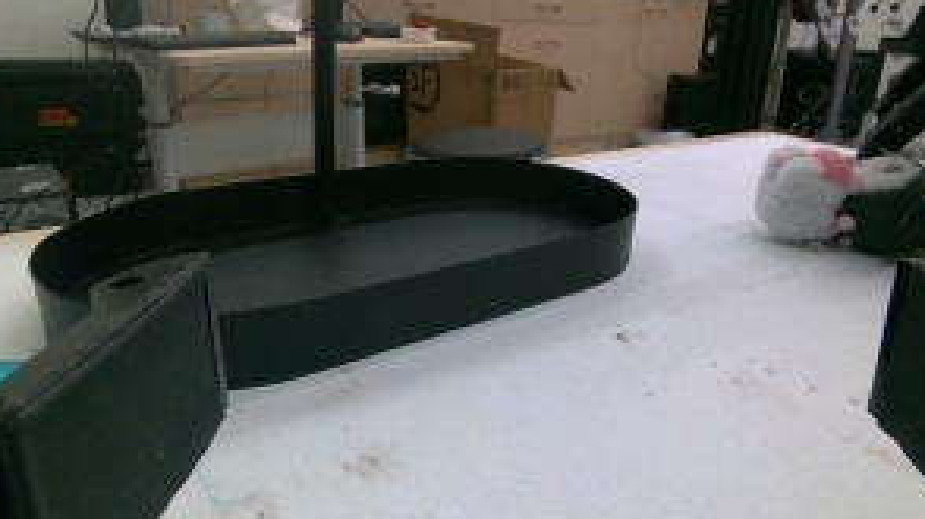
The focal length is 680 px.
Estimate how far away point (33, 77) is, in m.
2.313
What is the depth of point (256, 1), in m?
1.717
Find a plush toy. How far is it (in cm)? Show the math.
Pixel: (832, 199)
Opposite edges: (890, 252), (902, 158)
Apparent size = √((902 − 890)² + (252 − 158)²) = 95 px
Actual size ≈ 5.3 cm
Depth = focal length × actual size ÷ apparent size = 680 × 5.3 ÷ 95 = 37.9 cm
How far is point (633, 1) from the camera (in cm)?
329.0
